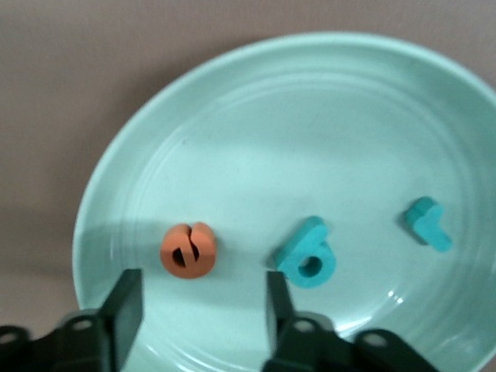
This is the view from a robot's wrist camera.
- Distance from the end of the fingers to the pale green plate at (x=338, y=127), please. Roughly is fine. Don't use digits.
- Nine centimetres.
